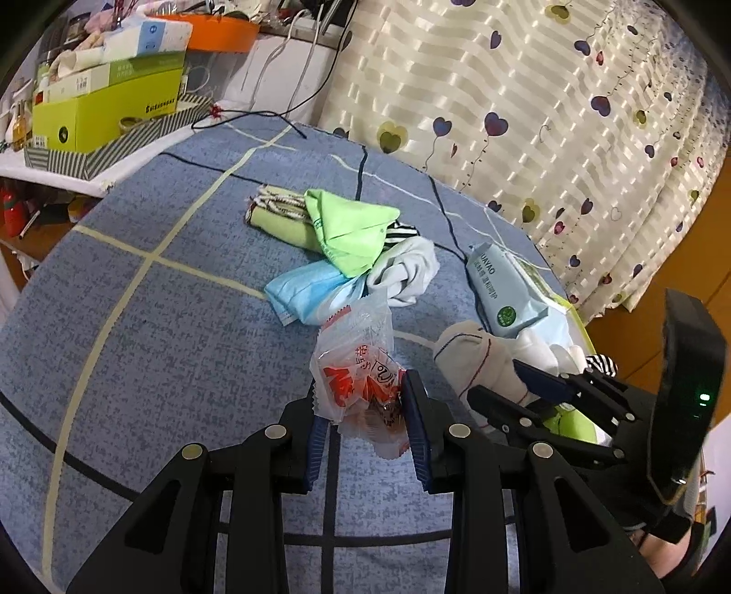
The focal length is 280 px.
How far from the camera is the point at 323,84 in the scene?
468 millimetres

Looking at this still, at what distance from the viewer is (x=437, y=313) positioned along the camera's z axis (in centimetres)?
27.4

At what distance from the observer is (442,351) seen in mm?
203

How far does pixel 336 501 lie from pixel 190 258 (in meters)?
0.200

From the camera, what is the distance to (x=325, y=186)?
345 mm

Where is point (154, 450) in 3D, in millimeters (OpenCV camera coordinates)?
(-112, 77, 105)

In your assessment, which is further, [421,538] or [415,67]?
[415,67]

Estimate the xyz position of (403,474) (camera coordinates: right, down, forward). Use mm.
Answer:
(26, 109, 158)

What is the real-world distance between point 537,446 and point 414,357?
0.160 metres

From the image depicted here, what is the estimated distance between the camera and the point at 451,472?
0.214ft

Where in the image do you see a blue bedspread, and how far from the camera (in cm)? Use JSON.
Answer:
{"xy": [160, 343], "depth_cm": 14.2}

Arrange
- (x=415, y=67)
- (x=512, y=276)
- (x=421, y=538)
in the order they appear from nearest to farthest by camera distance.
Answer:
(x=421, y=538) → (x=512, y=276) → (x=415, y=67)

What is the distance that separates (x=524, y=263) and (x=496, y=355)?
0.197 m

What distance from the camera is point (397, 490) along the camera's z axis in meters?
0.149

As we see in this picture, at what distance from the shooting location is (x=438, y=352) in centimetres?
20.5

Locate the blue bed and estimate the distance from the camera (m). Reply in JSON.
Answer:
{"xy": [137, 320], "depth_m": 0.141}

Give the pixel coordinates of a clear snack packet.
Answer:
(361, 366)

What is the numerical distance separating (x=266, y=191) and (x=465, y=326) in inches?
7.81

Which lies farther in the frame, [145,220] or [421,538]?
[145,220]

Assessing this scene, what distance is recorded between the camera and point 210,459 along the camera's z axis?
6.6 cm
